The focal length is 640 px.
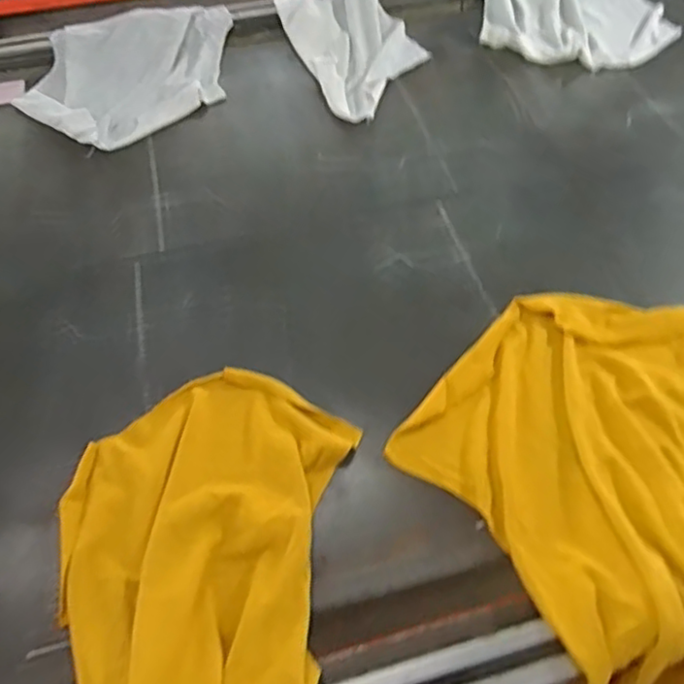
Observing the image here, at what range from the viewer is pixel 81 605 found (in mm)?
743

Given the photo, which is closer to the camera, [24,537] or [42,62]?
[24,537]

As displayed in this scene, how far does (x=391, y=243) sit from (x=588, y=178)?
36.5cm

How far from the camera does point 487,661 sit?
71.1 centimetres

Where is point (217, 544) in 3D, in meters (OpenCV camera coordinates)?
(-0.141, 0.218, 0.767)

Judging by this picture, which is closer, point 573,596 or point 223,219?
point 573,596

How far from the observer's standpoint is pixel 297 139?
1102 millimetres

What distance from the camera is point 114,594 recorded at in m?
0.751

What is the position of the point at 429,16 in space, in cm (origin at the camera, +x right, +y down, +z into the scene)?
(19.2, -71.8, 131.5)

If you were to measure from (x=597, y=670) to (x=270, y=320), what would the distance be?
0.543m

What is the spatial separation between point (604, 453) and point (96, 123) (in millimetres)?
962

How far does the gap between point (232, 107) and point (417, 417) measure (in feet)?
2.255

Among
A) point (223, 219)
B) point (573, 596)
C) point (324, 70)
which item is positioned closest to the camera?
point (573, 596)

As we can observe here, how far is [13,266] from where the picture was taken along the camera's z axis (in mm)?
962

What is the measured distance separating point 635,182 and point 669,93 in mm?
260

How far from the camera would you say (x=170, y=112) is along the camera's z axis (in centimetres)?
112.7

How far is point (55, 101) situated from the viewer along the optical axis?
1120 millimetres

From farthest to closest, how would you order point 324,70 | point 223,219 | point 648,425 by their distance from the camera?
point 324,70
point 223,219
point 648,425

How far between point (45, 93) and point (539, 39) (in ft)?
3.264

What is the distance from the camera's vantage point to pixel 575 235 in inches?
39.68

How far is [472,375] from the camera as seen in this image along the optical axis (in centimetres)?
87.2

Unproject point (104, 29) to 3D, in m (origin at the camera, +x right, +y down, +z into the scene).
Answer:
(-0.503, -0.658, 1.246)

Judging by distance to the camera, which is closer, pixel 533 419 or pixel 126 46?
pixel 533 419
